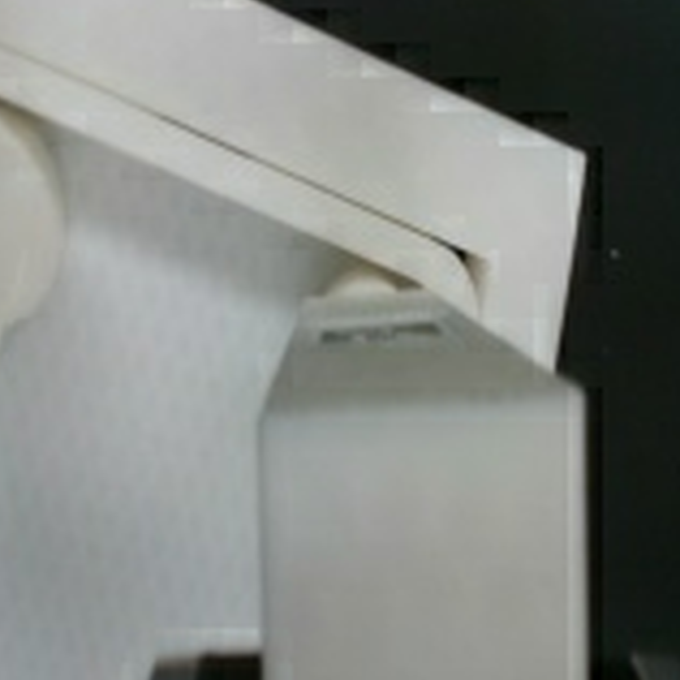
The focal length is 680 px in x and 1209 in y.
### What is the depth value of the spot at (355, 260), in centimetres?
around 19.2 cm

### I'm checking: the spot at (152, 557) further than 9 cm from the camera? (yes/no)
yes

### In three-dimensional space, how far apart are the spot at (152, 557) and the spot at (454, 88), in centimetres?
around 11.8 cm

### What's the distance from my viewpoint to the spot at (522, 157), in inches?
around 6.8 in

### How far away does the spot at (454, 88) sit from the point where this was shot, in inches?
around 7.8 in

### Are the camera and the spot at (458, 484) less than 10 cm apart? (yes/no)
yes

